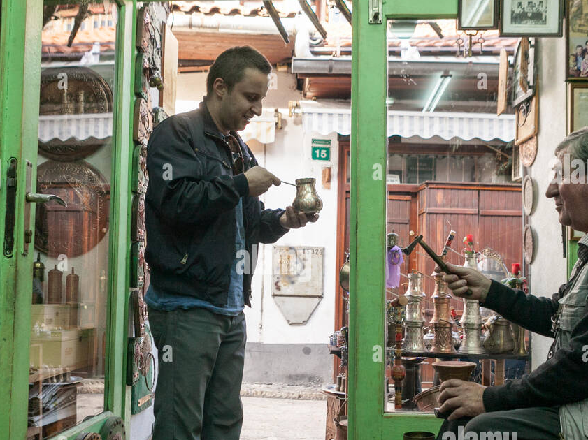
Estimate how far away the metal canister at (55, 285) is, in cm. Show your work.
Endpoints: (55, 266), (51, 304)
True span ≈ 13.1 cm
Apparent span = √((55 − 51)² + (304 − 266)²) = 38 px
Focal length ≈ 610 px
Depth = focal length × true span / apparent span = 610 × 13.1 / 38 = 210.3 cm
